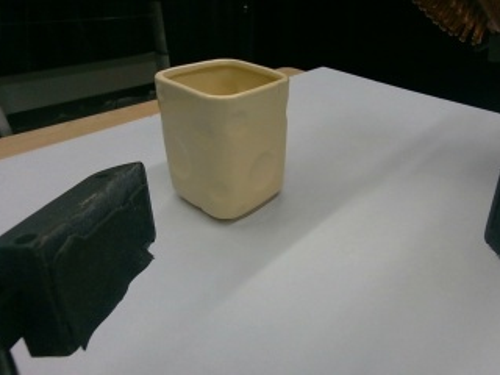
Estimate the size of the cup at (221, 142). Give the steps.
True size: about 13.7 cm
Edges: (221, 60), (221, 217)
Size in the image = 217 - 60 = 157 px
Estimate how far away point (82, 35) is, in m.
1.566
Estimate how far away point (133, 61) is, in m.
1.645
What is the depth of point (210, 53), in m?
2.295
